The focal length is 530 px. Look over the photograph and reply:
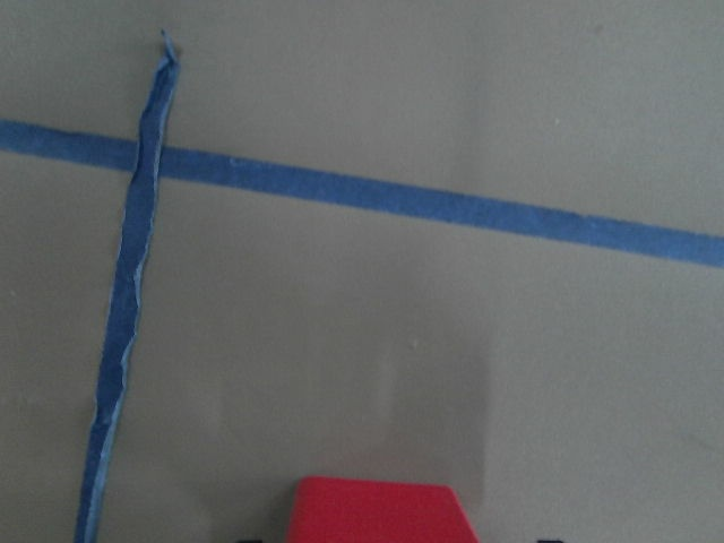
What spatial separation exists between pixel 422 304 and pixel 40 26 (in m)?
0.149

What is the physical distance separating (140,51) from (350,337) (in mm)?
112

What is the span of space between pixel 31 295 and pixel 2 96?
63mm

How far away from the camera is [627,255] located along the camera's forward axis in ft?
0.562

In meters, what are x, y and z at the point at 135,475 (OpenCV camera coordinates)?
(-0.072, 0.064, 0.167)

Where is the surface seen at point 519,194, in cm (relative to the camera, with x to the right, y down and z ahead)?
(5.1, -2.6, 17.0)

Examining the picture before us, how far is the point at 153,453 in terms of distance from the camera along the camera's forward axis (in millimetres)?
167

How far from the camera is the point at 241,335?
0.167m

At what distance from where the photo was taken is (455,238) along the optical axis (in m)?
0.169

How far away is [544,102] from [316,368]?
4.44 inches

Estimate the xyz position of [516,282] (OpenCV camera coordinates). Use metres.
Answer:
(0.050, 0.002, 0.170)

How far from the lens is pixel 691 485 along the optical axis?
174 mm

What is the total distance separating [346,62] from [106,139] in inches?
3.11

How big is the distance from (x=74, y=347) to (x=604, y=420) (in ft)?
0.566

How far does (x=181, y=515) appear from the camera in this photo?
0.168 metres

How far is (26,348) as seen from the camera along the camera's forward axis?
16.6cm

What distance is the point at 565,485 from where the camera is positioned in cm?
17.2

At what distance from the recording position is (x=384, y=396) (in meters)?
0.169
